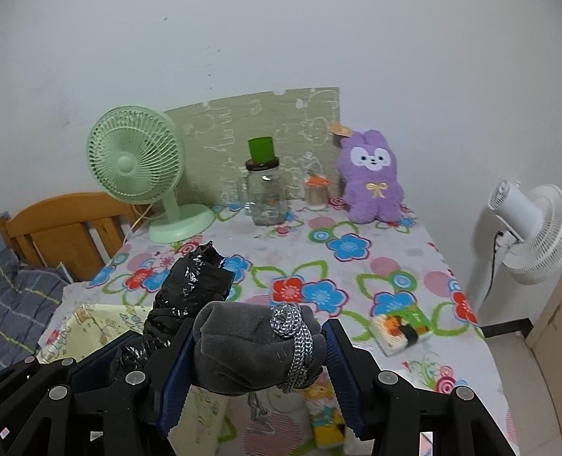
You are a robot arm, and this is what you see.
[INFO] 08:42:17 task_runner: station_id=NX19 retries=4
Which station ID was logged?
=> NX19
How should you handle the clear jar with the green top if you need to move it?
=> I should grip it gently around its body and keep it upright, in case it is breakable or its top is loose.
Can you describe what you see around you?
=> I see a table against a pale wall, with a green fan, a couple of jars and a soft toy towards the back. My gripper is in front with a dark brown bundle near its jaws, and some small packages lie on the table. There is wooden furniture on the left and a white fan on the right.
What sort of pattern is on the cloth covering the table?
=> Colourful flowers
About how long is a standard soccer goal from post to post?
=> A full-size soccer goal is about 7.3 metres wide between the posts.
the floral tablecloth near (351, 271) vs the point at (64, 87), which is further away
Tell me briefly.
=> Looks like the point at (64, 87).
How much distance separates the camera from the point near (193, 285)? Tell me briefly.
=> Estimated at 13.1 cm.
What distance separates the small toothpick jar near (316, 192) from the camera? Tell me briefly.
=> Depth: 62.3 cm.
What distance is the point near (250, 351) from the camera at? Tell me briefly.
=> About 8.9 cm.
